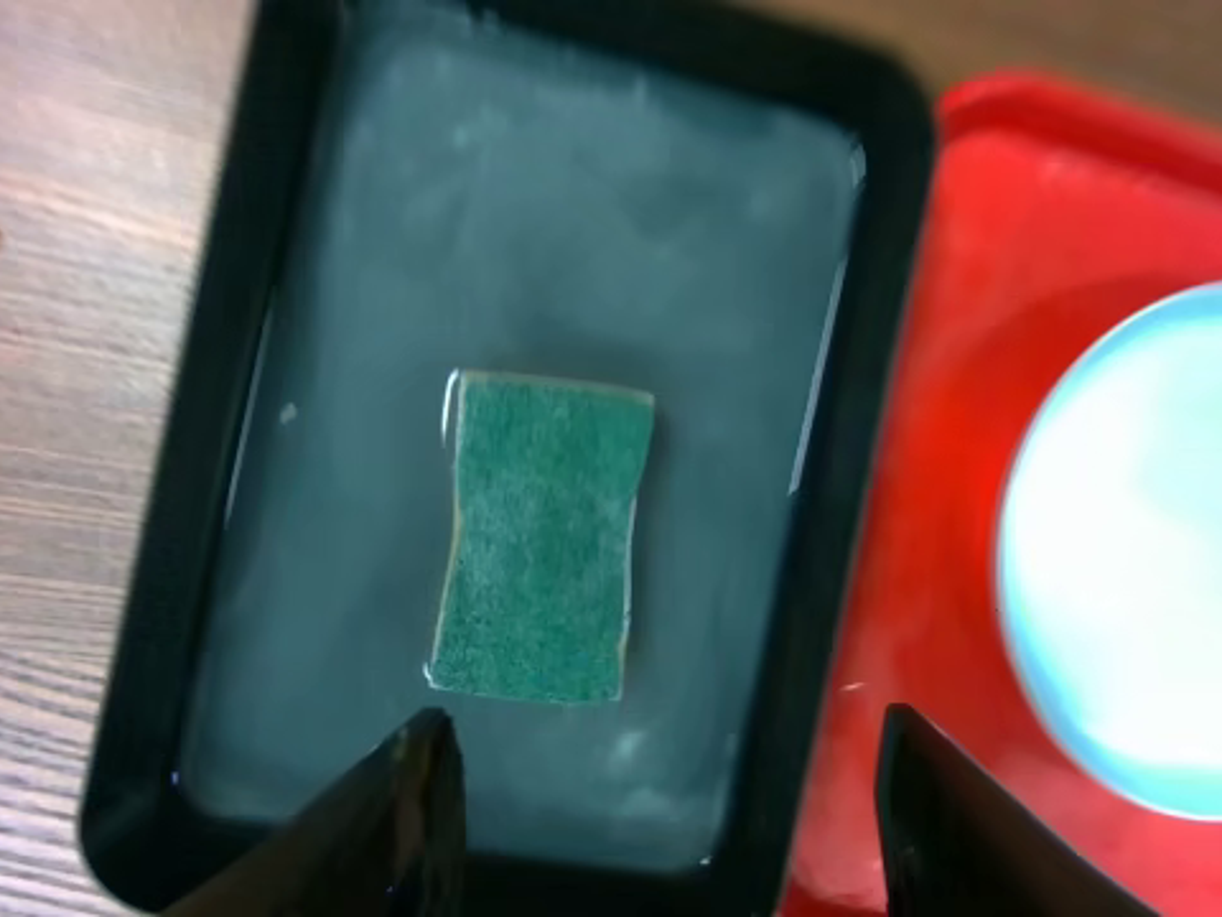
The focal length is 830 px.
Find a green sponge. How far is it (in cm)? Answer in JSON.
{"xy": [553, 434], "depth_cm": 23.0}
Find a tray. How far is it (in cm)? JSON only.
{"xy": [571, 189], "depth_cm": 25.7}
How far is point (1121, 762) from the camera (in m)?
0.289
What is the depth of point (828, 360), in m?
0.271
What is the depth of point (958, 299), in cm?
28.1
